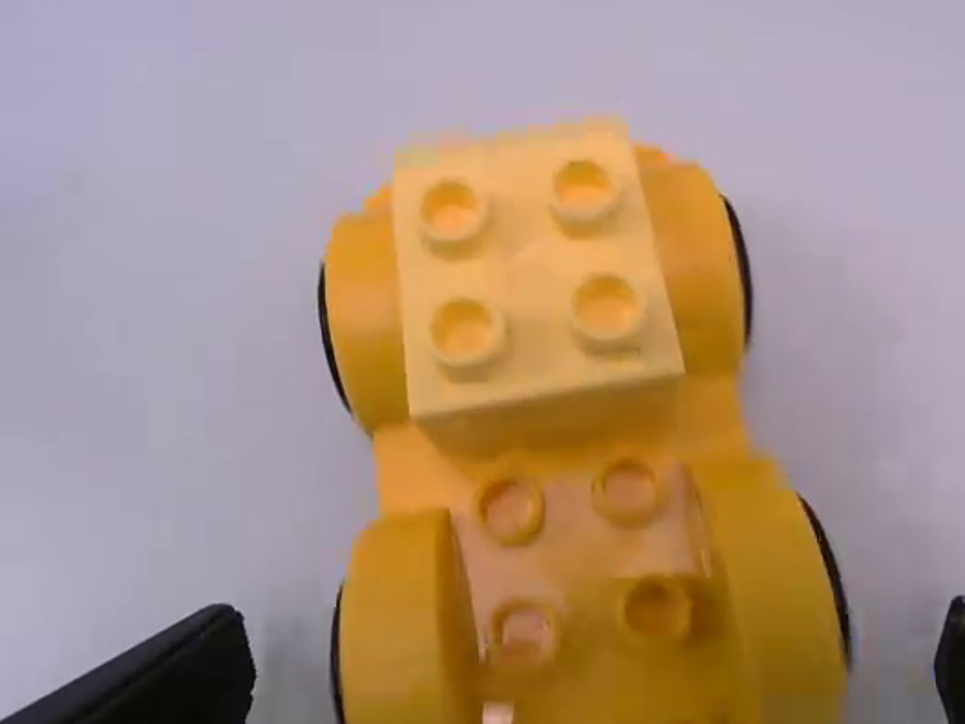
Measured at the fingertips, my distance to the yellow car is 30 mm.
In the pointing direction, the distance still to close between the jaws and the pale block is 17 mm.
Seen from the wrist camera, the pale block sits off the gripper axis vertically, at 47 mm up.
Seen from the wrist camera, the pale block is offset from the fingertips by 7 mm to the left.
